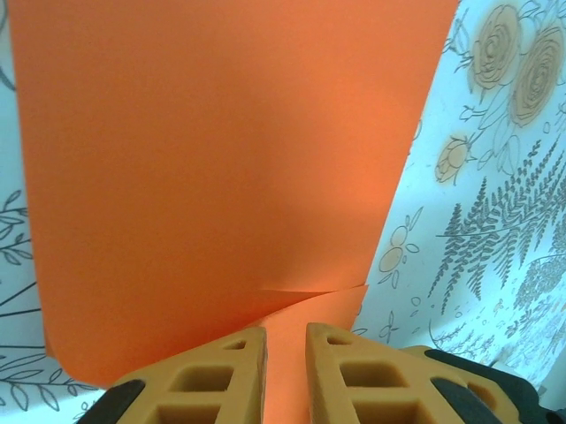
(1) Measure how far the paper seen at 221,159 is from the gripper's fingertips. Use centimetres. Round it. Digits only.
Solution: 5
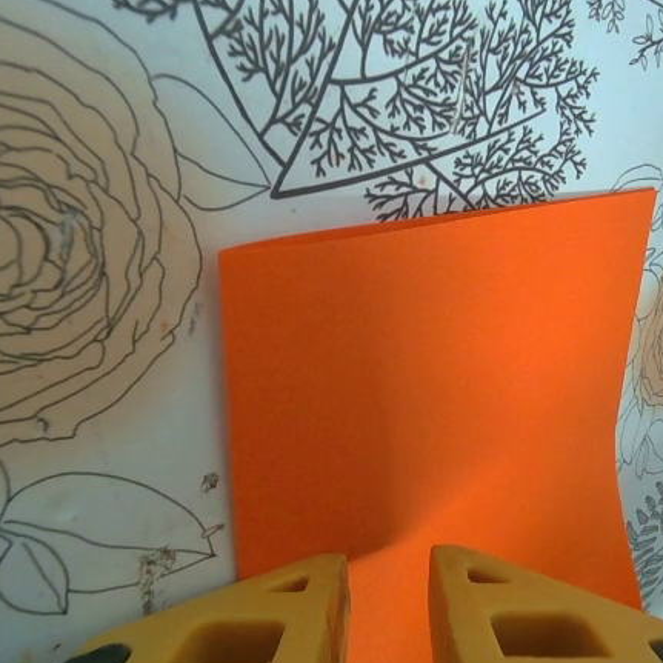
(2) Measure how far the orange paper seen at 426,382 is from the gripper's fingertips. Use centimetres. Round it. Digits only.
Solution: 3
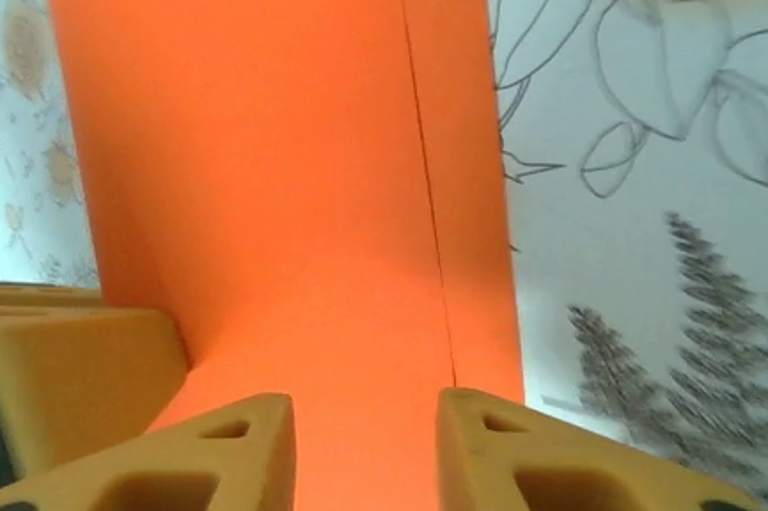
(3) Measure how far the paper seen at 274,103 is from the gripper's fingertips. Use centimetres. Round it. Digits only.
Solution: 6
